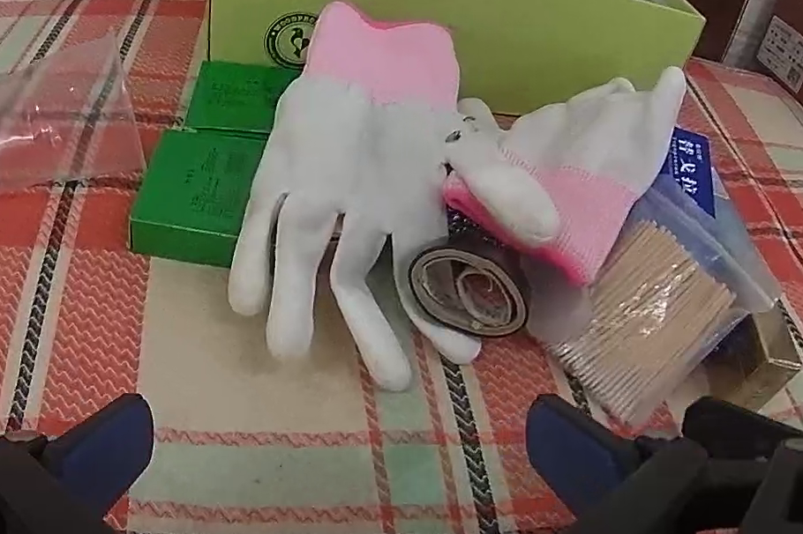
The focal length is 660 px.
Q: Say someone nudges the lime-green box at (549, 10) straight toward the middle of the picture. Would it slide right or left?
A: left
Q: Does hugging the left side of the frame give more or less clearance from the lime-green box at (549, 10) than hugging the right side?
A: more
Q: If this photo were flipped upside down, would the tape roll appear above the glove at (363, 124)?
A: yes
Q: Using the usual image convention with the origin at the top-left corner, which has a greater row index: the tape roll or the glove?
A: the tape roll
